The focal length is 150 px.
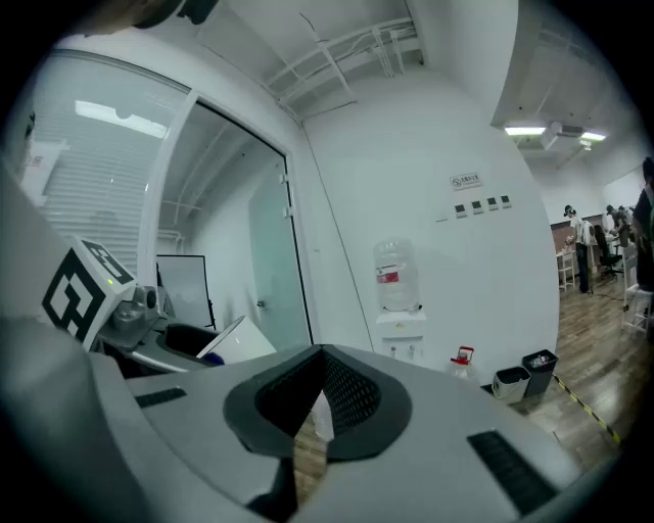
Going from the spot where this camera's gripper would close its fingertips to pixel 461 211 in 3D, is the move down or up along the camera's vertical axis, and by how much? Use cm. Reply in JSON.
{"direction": "up", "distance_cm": 42.8}

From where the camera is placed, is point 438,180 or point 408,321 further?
point 438,180

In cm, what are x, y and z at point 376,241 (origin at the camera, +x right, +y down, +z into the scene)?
(38.6, -17.6, 115.2)

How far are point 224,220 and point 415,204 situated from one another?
8.785 feet

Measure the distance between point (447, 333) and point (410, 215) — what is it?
91.9 centimetres

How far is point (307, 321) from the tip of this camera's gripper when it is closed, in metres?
1.076

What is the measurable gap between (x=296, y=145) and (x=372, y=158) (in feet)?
2.670

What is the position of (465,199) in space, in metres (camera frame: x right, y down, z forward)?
(1.005, -0.468, 0.847)

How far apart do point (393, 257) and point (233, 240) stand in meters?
2.159

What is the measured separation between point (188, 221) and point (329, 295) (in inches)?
174.57

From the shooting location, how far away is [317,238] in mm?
1360

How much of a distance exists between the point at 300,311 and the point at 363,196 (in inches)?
40.92

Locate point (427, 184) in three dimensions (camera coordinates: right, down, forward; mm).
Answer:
(762, -604, 969)

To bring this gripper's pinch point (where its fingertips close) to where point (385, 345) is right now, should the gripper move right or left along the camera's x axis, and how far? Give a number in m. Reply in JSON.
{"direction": "right", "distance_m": 0.378}

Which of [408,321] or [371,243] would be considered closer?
[408,321]

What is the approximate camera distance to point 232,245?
2077mm

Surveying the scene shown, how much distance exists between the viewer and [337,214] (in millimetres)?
1294

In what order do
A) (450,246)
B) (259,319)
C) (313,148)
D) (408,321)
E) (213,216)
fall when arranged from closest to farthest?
(408,321) < (450,246) < (313,148) < (259,319) < (213,216)

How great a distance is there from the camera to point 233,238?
2.071 metres

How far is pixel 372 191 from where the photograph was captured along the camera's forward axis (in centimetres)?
115.9

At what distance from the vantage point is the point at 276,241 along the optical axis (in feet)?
4.492

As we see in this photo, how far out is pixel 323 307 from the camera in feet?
4.090

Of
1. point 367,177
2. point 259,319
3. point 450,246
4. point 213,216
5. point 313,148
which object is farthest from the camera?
point 213,216

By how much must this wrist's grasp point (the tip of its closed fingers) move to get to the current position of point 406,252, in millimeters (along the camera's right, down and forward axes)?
(480, -122, 750)

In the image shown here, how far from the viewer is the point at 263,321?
1.613 meters

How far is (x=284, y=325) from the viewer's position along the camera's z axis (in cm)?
132.8
